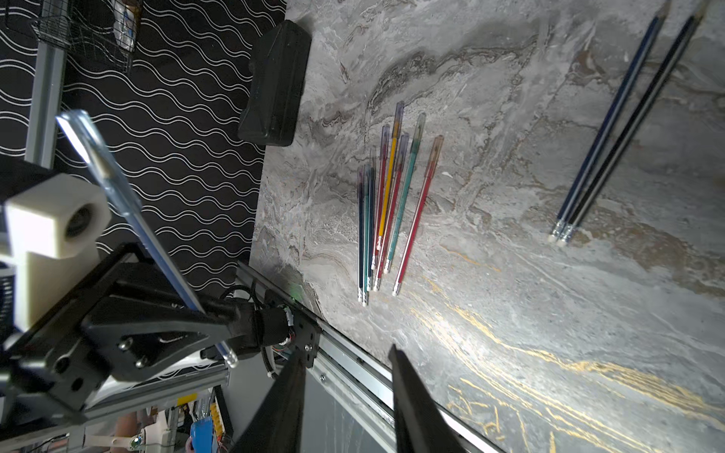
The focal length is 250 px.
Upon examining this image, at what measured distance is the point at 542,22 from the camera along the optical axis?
0.244 meters

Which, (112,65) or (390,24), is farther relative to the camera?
(112,65)

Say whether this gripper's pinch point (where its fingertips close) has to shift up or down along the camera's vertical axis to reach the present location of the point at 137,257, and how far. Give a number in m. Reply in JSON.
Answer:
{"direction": "up", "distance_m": 0.024}

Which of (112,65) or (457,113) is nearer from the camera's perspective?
(457,113)

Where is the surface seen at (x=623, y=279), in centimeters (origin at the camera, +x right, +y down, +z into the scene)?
(20.5, 4.1, 19.0)

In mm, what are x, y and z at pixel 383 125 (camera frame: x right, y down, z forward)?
(48, -135, 381)

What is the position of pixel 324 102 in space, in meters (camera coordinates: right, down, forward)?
(-0.052, -0.218, 0.497)

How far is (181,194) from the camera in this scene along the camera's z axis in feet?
2.024

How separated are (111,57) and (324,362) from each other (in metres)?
0.688

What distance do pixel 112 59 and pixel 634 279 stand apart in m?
0.838

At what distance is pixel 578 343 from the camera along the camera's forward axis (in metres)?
0.204

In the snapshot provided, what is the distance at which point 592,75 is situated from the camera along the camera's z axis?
0.702 ft

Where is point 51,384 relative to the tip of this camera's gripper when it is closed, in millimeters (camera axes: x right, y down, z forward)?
(-173, 37, 50)

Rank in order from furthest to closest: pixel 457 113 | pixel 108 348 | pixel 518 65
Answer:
pixel 457 113
pixel 518 65
pixel 108 348

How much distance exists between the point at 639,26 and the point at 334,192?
36.9 centimetres

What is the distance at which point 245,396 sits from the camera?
24.42 inches

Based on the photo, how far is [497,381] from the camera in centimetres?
24.2

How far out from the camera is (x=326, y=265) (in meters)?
0.445

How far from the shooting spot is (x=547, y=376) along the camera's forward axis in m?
0.216

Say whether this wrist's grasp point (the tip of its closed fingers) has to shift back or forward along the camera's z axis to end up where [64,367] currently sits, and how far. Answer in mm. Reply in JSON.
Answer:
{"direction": "forward", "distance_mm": 52}

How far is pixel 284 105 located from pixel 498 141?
1.430ft

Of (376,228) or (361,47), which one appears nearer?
(376,228)

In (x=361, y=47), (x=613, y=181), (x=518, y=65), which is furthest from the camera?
(x=361, y=47)

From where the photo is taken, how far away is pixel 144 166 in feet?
1.852

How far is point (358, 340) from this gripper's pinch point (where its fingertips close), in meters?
0.300

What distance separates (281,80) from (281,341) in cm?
48.8

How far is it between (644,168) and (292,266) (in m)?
0.493
